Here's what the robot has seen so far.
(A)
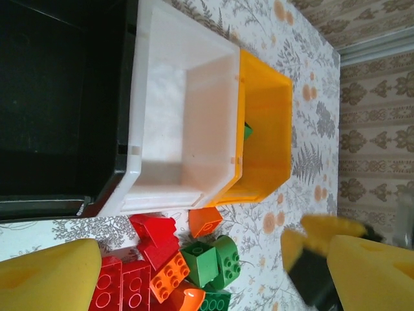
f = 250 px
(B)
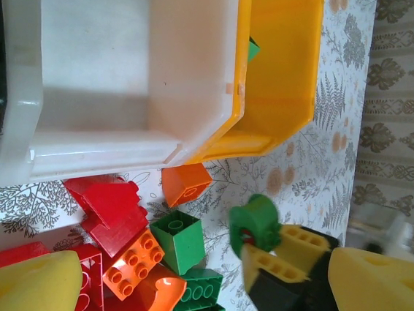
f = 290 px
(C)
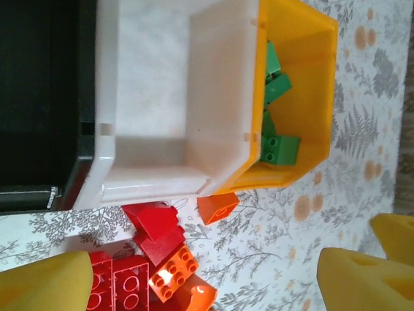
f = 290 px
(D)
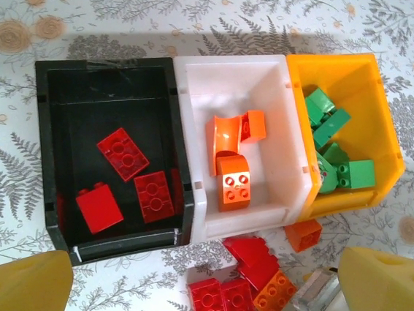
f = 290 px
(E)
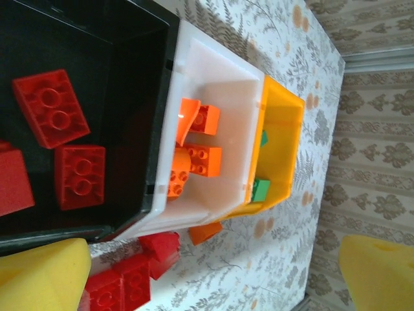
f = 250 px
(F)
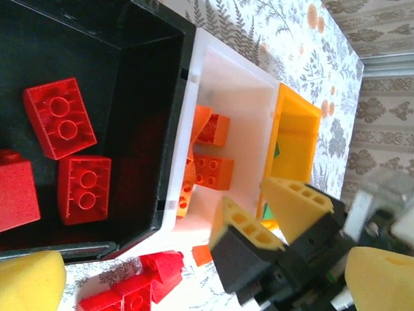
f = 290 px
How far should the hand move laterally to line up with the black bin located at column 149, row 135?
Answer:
left: 0.04 m
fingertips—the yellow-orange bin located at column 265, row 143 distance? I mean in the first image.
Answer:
0.29 m
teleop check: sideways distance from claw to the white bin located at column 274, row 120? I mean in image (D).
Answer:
right: 0.08 m
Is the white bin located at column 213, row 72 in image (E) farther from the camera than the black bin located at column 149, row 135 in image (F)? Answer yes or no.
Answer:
yes
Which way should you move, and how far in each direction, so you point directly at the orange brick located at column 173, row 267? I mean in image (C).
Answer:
left: 0.03 m / down: 0.13 m
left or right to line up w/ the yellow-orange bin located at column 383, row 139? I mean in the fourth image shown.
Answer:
right
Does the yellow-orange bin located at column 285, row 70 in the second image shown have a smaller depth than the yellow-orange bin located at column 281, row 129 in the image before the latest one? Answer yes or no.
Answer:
yes
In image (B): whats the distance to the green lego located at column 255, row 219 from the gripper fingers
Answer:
0.17 m
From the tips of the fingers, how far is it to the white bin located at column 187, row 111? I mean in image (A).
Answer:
0.24 m
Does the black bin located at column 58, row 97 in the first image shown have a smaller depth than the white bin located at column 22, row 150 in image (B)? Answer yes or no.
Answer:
no
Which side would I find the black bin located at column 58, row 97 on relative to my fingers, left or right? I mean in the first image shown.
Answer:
left
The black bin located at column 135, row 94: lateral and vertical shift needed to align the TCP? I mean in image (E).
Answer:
left: 0.06 m / up: 0.03 m
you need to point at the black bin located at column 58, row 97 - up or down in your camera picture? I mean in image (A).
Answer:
up
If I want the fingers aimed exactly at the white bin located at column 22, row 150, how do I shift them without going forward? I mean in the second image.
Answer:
left: 0.08 m / up: 0.02 m
